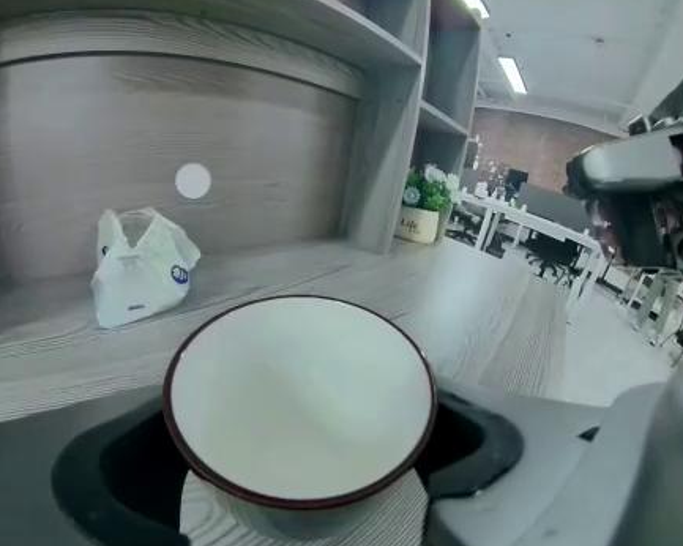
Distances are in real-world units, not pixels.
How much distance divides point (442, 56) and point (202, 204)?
0.679m

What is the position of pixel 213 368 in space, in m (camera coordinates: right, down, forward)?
(-0.044, 0.035, 0.073)

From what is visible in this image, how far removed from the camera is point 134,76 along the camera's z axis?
0.161m

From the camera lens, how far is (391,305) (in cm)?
30.8

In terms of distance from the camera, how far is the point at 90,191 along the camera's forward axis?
7.24 inches

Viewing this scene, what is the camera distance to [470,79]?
17.78 inches

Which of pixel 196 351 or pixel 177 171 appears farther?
pixel 177 171

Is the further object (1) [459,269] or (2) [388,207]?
(1) [459,269]

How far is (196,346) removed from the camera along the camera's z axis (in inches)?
3.03

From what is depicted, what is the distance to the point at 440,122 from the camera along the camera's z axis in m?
0.427

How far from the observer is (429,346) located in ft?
0.819

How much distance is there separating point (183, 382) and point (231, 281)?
23.4 cm

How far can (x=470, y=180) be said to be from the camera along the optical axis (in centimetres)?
223.0

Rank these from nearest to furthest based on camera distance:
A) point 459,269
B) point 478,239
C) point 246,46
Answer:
point 246,46 < point 459,269 < point 478,239

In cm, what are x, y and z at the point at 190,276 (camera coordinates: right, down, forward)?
(-19.3, 0.7, 26.6)

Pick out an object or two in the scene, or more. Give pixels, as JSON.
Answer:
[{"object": "cup", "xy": [302, 400]}]

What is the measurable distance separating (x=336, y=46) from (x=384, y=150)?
19.1cm

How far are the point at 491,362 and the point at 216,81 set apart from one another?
0.481 metres
